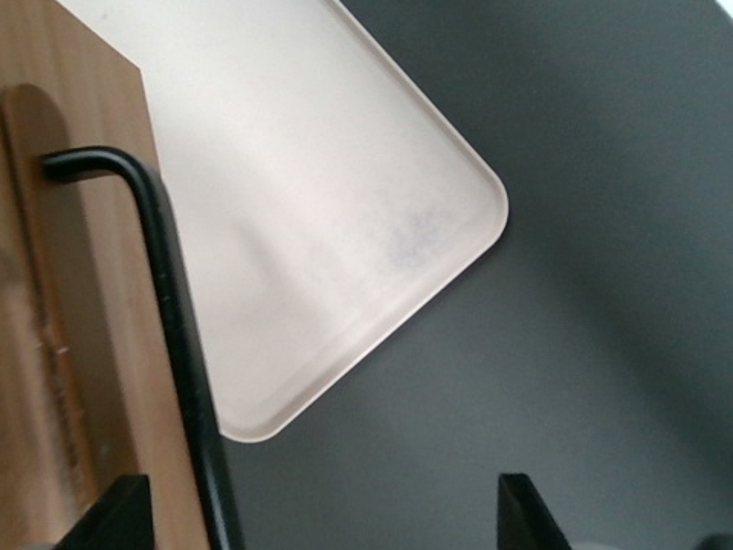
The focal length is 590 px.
> is the tray at (303, 176) further away than 0.8 meters from cam
no
> What is the depth value of point (235, 451)? Measure in metres.
Its depth is about 0.433 meters.
> Check whether the distance from the camera to the handle at (188, 375) is below 0.3 meters.
yes
> How much distance separates the camera from point (405, 176)? Measure in metres.
The camera is 0.416 meters from point (405, 176).
> How far do you reckon the tray at (303, 176) is from the handle at (188, 375)? Measure in metres.
approx 0.276 meters
> What's the distance to point (113, 396) from the camera position? Measure in metres.
It's roughly 0.176 meters from the lens.
> i need the depth for point (700, 355)
Measure in metres.
0.411 meters or so.
